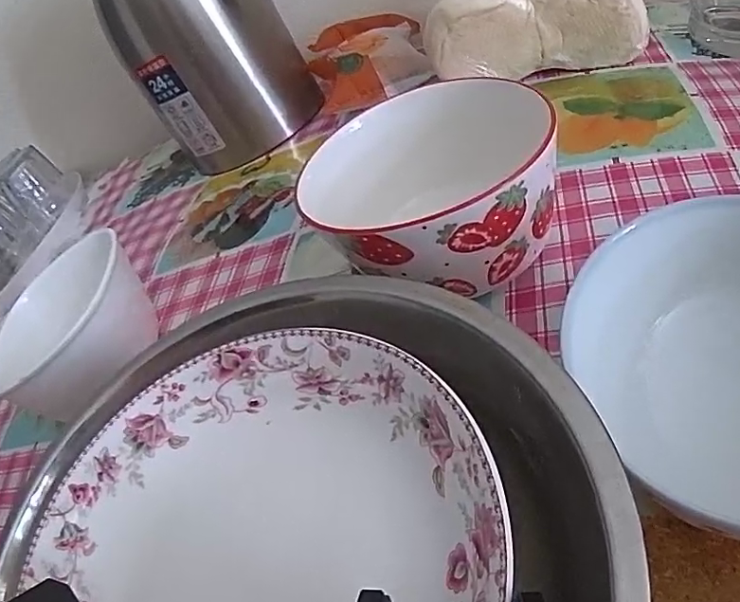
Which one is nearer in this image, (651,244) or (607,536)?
(607,536)

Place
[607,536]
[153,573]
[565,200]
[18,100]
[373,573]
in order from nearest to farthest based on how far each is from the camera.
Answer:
[607,536] → [373,573] → [153,573] → [565,200] → [18,100]

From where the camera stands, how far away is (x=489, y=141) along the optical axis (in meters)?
0.273

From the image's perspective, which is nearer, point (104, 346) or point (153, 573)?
point (153, 573)

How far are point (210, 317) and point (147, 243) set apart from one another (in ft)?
0.834

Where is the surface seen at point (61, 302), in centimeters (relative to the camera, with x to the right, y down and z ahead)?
(-21.0, -1.1, 36.0)

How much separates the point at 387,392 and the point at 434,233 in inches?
2.47

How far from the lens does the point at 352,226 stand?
0.274 m

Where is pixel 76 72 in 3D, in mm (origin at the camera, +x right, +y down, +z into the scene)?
(-345, -290, 594)

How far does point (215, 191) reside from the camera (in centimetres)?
45.2

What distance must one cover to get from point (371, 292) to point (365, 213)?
0.333 feet

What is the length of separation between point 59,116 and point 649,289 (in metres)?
0.710

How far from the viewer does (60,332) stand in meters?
0.363

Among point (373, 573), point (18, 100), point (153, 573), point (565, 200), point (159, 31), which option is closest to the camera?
point (373, 573)

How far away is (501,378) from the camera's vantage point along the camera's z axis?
0.154m

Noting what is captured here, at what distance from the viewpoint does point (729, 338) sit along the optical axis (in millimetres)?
161

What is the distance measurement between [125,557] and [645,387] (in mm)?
193

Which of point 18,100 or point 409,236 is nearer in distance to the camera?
point 409,236

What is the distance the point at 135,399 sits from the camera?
21.3 cm

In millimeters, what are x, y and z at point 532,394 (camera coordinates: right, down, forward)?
(42, 23, 144)

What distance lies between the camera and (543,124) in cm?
23.0

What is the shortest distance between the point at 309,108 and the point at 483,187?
24.1cm

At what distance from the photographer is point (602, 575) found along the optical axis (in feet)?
0.344
